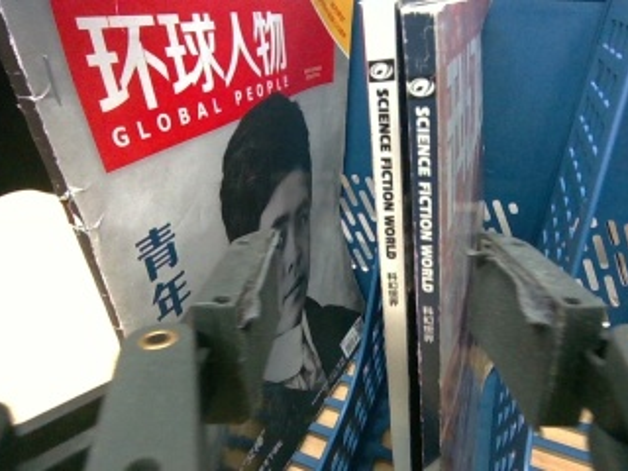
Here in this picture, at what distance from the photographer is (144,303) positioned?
0.149 metres

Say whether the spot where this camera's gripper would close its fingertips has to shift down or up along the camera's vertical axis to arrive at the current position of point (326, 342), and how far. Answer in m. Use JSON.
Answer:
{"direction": "down", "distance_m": 0.073}

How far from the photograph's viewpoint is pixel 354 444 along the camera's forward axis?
10.29 inches

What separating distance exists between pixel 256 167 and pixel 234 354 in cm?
14.5

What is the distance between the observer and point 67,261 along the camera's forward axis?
46.9 centimetres

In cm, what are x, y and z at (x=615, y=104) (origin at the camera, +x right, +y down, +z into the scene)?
(12.0, -5.2, 16.2)

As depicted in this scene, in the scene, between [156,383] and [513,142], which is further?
[513,142]

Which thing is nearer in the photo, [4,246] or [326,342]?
[326,342]

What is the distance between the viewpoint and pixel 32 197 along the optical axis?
599 mm

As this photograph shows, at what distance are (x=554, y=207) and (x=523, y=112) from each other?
0.060 metres

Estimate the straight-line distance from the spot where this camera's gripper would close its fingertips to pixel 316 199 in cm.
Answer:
18.1

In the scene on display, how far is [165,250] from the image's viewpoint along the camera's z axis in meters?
0.156

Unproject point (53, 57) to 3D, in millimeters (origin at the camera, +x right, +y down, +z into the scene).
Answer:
(-68, -46, 114)

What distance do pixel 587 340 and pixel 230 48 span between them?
168mm

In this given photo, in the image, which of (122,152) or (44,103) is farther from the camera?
(122,152)

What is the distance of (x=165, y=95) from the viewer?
5.92 inches

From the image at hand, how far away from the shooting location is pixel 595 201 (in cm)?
16.6

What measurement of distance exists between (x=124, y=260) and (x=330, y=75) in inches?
7.35

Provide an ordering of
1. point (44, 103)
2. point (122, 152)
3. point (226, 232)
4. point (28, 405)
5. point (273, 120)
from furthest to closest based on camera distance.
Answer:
point (28, 405), point (273, 120), point (226, 232), point (122, 152), point (44, 103)

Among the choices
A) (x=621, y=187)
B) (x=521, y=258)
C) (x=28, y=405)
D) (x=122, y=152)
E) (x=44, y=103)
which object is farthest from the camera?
(x=28, y=405)

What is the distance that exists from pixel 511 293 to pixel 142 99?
125 millimetres

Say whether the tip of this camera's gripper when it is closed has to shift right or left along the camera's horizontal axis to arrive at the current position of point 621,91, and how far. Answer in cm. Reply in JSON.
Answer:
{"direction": "right", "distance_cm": 10.4}

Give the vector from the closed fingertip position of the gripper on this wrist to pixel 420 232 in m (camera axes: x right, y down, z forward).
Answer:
(0.007, -0.007, -0.026)

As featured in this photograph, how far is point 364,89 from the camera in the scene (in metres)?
0.284

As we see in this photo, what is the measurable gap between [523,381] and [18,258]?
533mm

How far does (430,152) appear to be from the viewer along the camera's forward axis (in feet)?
0.293

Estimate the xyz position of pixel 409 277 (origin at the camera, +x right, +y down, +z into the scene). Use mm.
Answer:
(24, 10, 104)
